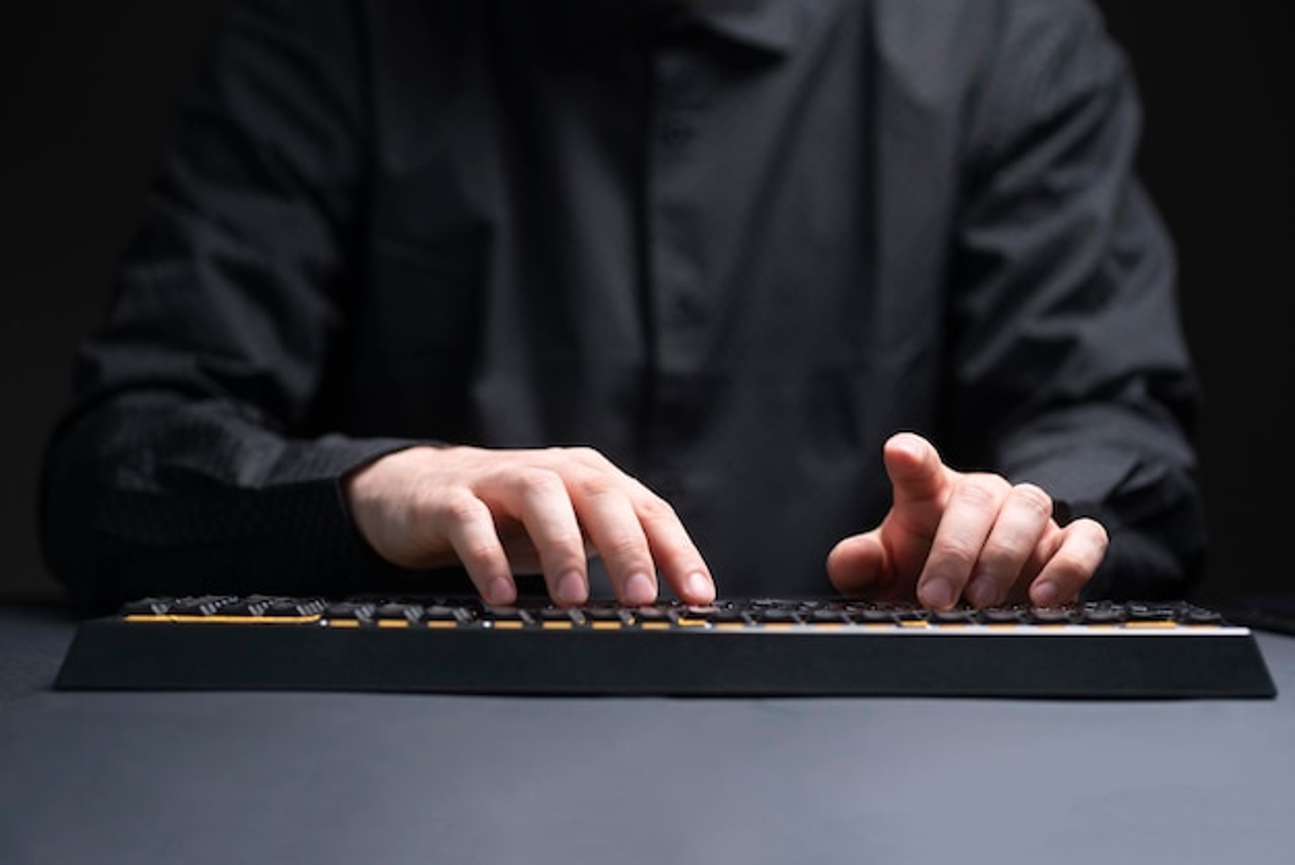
The keyboard seen at (669, 646) — depth? Use centimetres. About 95.9 centimeters
What's the physical length of the keyboard seen at (669, 646)? Use centimetres. About 43.5 centimeters
